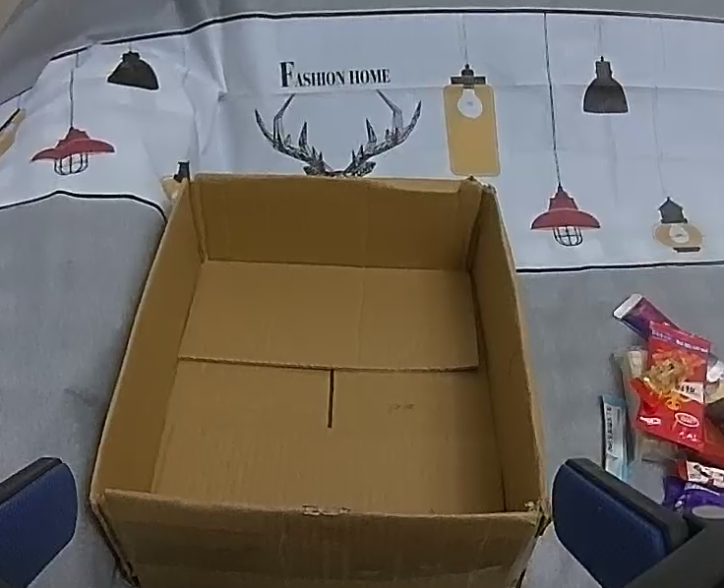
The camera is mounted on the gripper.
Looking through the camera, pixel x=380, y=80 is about 81.3 centimeters away.
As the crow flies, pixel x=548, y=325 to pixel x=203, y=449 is 35.3 centimeters.
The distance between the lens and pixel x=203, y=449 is 56.2 centimeters.
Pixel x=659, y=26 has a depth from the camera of 79.3 centimeters.
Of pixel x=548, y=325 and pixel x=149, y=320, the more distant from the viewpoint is pixel x=548, y=325.
